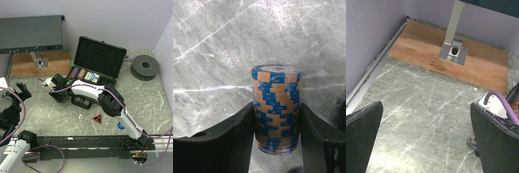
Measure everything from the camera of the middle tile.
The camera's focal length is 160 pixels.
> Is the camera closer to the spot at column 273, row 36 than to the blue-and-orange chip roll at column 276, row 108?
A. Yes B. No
B. No
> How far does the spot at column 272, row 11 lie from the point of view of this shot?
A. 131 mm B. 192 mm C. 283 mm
A. 131 mm
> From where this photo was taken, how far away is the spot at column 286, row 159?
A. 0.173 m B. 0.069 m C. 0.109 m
A. 0.173 m
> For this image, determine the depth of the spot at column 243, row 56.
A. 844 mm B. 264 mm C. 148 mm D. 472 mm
C. 148 mm
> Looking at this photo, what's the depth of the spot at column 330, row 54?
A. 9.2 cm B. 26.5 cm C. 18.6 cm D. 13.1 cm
D. 13.1 cm
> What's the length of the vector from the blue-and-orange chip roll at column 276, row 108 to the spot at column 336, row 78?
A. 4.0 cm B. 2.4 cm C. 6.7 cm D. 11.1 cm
C. 6.7 cm
